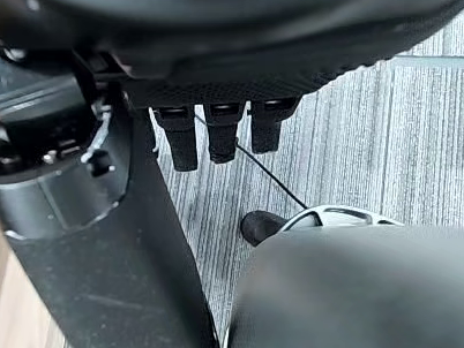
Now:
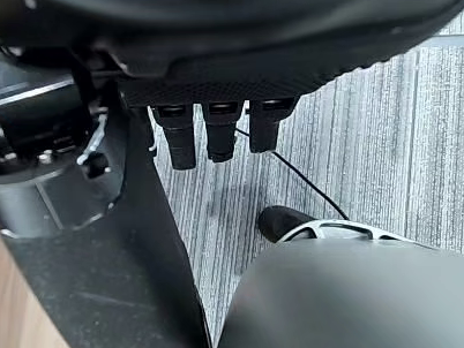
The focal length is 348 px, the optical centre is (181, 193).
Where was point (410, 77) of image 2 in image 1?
[385, 94]
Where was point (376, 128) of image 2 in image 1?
[354, 140]
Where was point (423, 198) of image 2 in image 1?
[395, 208]
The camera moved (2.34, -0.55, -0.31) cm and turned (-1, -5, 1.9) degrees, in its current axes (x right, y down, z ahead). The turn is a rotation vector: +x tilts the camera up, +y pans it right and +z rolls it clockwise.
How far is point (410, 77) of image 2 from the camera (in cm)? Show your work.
Match in image 1: (385, 94)
Lens distortion: small
Without the rotation = (385, 94) rotated by (1, 5, -1.9) degrees = (426, 74)
Disparity in x = 426 - 410 = 16 px
Pixels from centre = 426 - 181 = 245 px
Depth = (focal length * move right - pixels from centre * move ahead) / disparity = (348 * 2.34 - 245 * (-0.31)) / 16 = (814.32 - (-75.95)) / 16 = 890.27 / 16 = 55.6 cm
